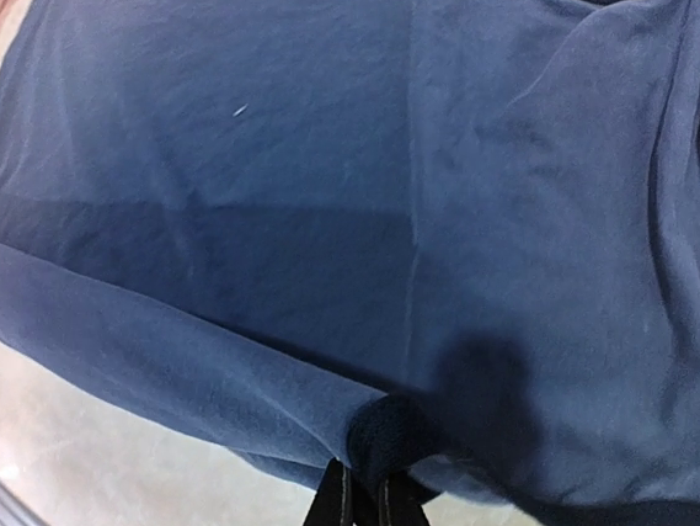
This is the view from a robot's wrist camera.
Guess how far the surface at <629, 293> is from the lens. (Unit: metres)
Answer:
Depth: 0.166m.
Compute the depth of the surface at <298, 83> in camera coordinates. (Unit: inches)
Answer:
Depth: 8.4in.
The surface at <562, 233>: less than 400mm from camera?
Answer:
yes
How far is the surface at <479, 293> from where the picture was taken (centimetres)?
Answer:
18.3cm, roughly.
